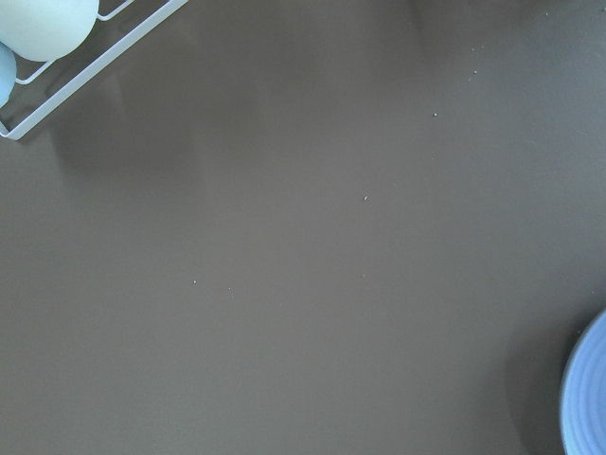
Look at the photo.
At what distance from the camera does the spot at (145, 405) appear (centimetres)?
37.3 centimetres
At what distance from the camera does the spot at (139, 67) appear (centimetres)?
37.1 centimetres
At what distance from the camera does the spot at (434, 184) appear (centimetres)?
36.4 centimetres
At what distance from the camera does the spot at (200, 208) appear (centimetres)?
37.0 centimetres
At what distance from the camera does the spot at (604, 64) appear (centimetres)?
35.9 centimetres
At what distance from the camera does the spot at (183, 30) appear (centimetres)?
36.9 centimetres
